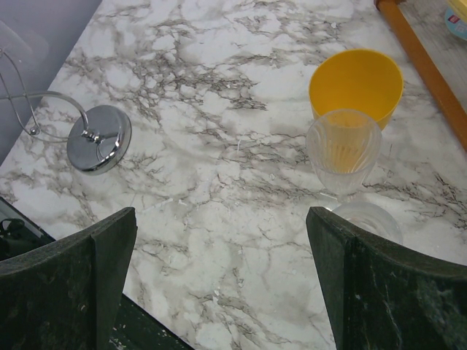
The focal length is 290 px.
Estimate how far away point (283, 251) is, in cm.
40.3
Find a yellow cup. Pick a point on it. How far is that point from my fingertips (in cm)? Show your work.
Where the fingertips would meet: at (221, 211), depth ≈ 14.9 cm
Yellow cup: at (360, 79), depth ≈ 29.0 cm
Ahead = object depth - fingertip depth = 29.0 - 14.9 = 14.1 cm
Right of the fingertips ≈ 13.5 cm
Down from the fingertips ≈ -11.6 cm
Distance = √(ahead² + right² + down²) = √(14.1² + 13.5² + (-11.6)²) = 22.7 cm
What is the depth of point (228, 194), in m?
0.46
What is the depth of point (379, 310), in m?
0.08
